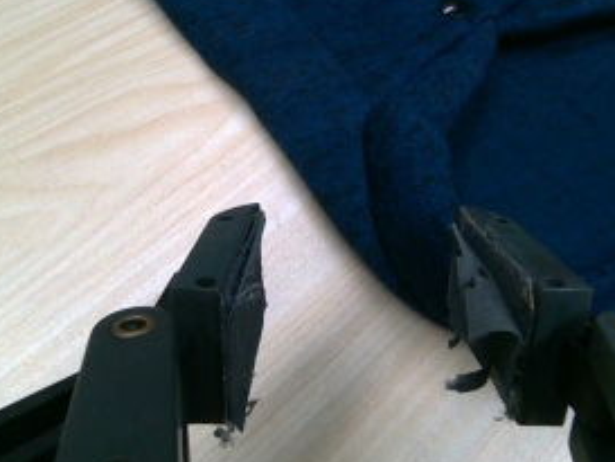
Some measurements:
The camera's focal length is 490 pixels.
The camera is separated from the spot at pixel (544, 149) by 179 mm.
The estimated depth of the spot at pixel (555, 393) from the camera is 75 mm.
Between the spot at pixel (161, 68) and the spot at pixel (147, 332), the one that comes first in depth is the spot at pixel (147, 332).
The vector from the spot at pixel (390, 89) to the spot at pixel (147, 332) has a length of 138 mm.
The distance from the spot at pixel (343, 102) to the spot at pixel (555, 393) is 123 mm.
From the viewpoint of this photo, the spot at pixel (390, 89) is 178 mm away.
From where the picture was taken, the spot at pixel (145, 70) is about 190 mm away.
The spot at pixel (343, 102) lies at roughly 173 mm from the camera.
